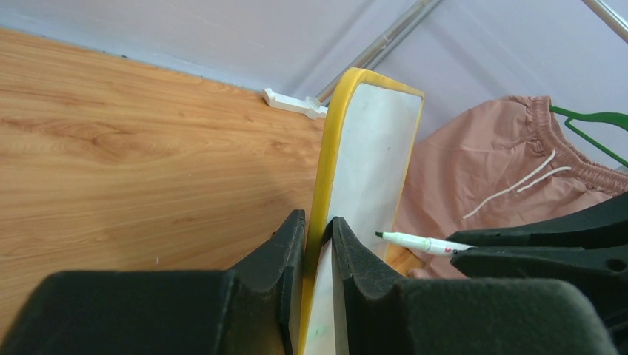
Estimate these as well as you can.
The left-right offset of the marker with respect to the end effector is 0.072 m right.
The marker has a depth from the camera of 0.194 m.
